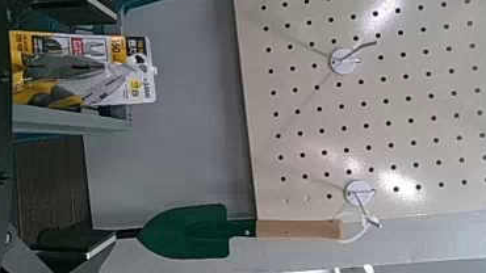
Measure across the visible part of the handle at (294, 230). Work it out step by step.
Actual size ≈ 8.7 cm
Edge pixels: (256, 230), (342, 230)
Size in pixels = 342 - 256 = 86 px
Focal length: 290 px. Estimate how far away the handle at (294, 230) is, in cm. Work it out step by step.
Depth = focal length * actual size / size in pixels = 290 * 8.7 / 86 = 29.3 cm
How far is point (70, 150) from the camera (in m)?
0.419
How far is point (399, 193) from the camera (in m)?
0.369
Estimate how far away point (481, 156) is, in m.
0.362
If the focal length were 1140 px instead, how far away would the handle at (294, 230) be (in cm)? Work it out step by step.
Depth = focal length * actual size / size in pixels = 1140 * 8.7 / 86 = 115.3 cm
